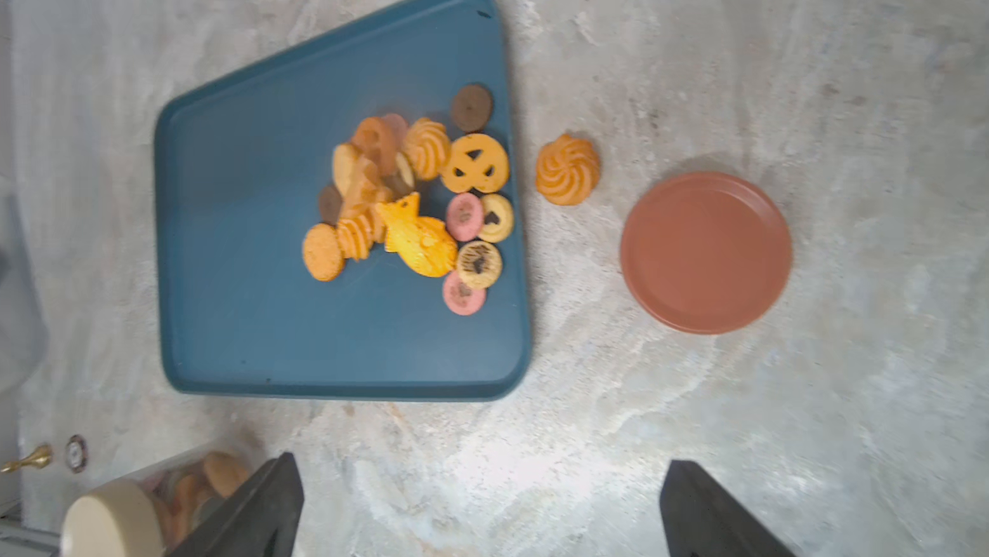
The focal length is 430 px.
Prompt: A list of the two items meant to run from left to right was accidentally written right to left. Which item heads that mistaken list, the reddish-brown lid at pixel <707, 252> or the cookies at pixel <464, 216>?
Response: The reddish-brown lid.

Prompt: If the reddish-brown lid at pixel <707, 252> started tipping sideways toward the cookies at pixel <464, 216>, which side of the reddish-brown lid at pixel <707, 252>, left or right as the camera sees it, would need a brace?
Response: Left.

